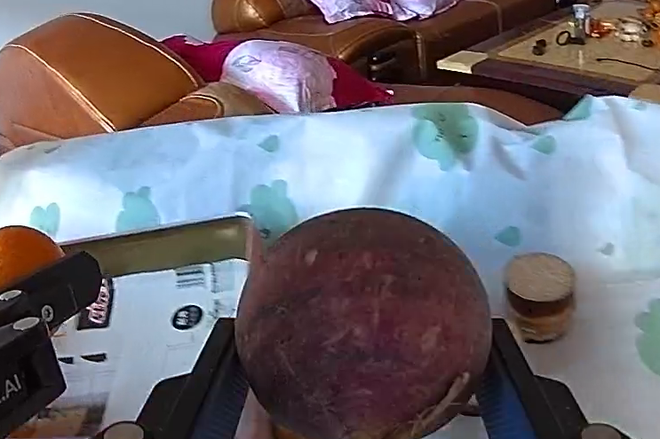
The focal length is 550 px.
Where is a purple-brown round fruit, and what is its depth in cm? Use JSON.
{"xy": [362, 317], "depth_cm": 8.9}
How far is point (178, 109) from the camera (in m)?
1.15
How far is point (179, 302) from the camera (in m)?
0.30
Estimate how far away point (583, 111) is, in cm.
32.1
